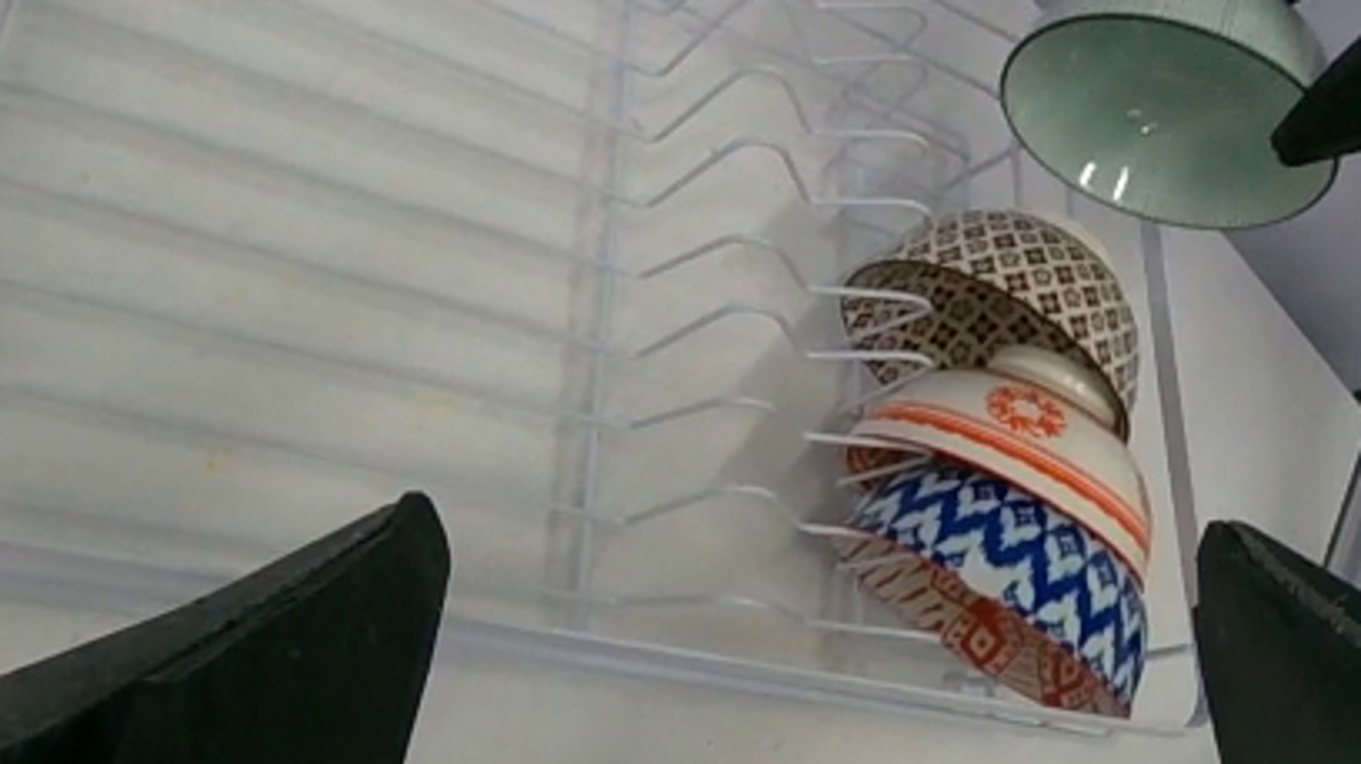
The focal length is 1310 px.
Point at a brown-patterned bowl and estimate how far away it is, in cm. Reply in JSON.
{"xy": [1012, 278], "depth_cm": 42.9}
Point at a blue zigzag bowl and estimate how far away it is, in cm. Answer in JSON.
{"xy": [959, 548], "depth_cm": 38.7}
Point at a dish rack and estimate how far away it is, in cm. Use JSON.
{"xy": [365, 88], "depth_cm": 45.1}
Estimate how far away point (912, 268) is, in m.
0.448
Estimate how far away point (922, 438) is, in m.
0.412
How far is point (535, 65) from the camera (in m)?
0.499
